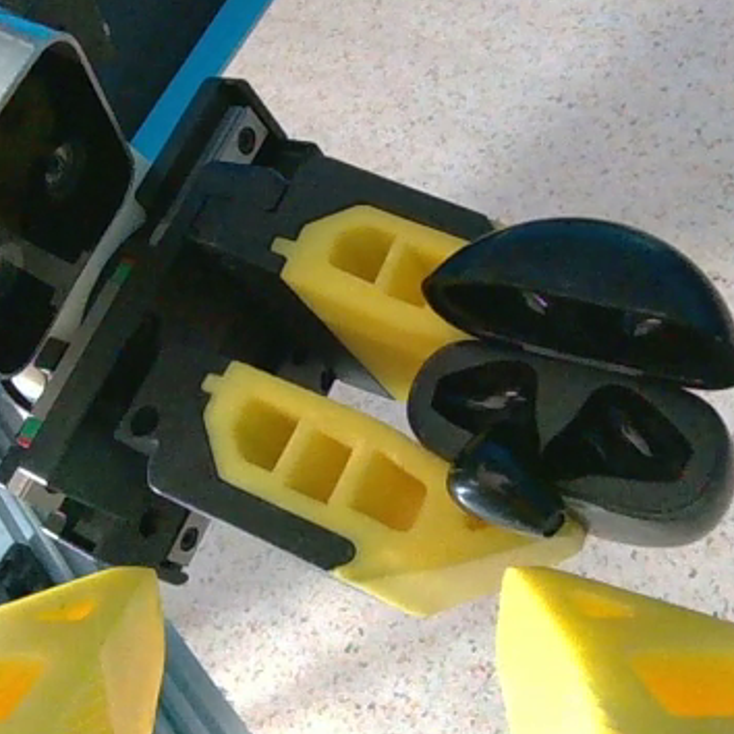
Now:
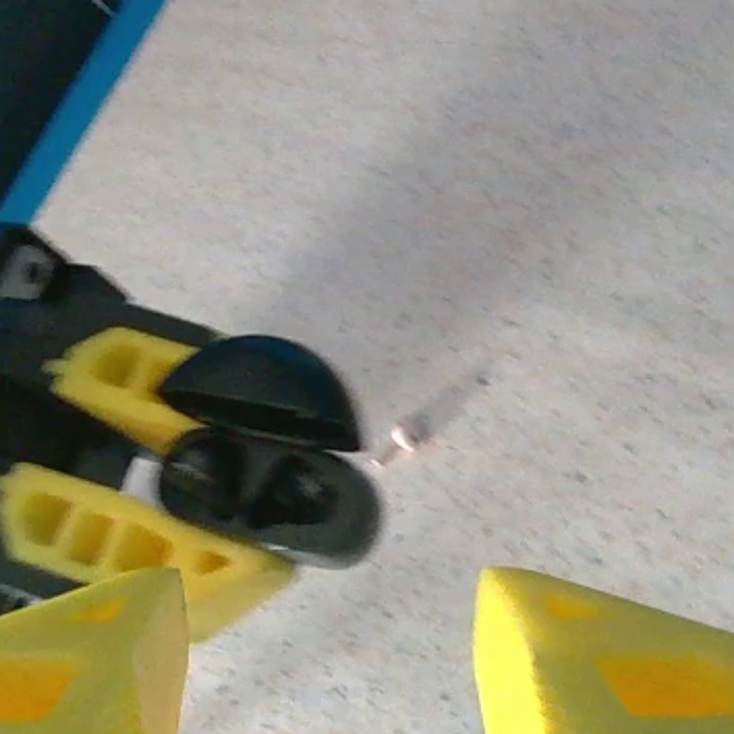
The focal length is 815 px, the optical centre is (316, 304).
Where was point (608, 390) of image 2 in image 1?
out of view
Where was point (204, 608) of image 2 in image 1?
[457, 567]
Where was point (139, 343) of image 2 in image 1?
[389, 227]
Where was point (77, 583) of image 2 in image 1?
[297, 515]
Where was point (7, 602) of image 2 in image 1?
[185, 528]
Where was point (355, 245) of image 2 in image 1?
[532, 182]
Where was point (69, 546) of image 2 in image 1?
[291, 472]
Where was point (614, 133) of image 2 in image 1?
out of view
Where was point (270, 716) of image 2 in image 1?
[402, 683]
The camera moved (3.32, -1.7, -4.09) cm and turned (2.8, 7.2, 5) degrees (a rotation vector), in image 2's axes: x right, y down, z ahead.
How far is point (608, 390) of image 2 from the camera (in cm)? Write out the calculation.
In image 1: out of view, so can't triangulate
Estimated depth: about 39.2 cm
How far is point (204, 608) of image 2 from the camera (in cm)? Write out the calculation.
In image 1: (457, 567)
Lens distortion: small
With the camera's turn undone = (457, 567) rotated by (-2.8, -7.2, -5) degrees = (379, 598)
Shift in x = 379 - 204 = 175 px
Pixels from centre = 379 - 316 = 63 px
Depth = (focal length * move right - pixels from centre * move ahead) / shift = (815 * 3.32 - 63 * (-4.09)) / 175 = (2705.8 - (-257.67)) / 175 = 2963.47 / 175 = 16.9 cm
